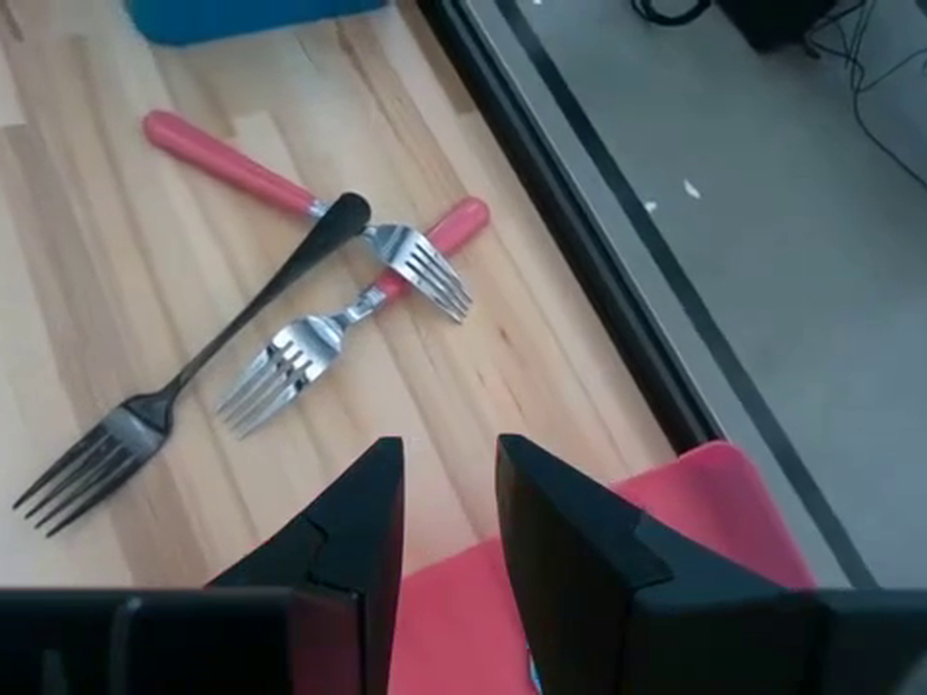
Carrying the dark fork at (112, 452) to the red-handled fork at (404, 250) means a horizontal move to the right in the frame.
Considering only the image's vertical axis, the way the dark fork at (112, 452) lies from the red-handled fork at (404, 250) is down.
